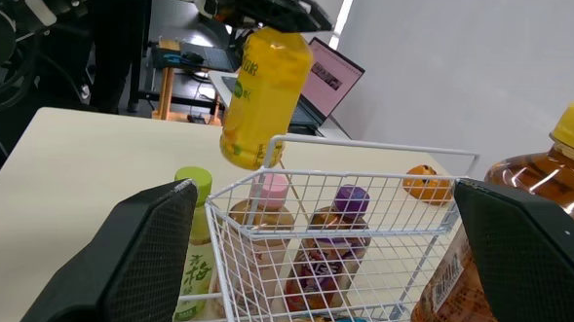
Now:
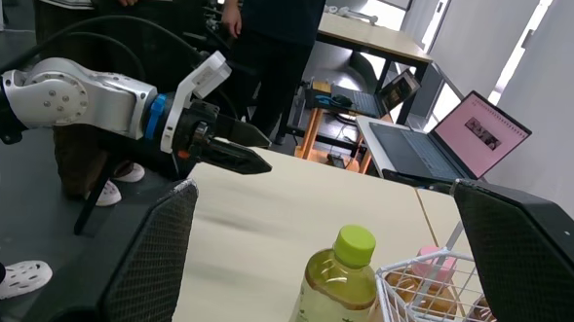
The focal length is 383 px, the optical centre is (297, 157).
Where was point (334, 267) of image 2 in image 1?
hidden
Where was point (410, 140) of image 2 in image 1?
hidden
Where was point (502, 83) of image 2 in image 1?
[339, 28]
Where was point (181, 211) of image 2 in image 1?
on the gripper
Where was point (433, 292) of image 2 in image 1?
[269, 212]
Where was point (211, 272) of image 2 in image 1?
[55, 248]
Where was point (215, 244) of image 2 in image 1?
[56, 219]
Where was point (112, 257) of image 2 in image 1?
on the gripper
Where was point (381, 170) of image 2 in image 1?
hidden
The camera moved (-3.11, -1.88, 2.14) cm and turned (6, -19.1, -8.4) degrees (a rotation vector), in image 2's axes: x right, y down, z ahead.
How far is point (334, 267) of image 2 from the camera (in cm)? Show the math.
In image 1: hidden, so can't triangulate
Depth ≈ 31.7 cm
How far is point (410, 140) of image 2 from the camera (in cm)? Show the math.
In image 1: hidden, so can't triangulate
Depth ≈ 120.1 cm
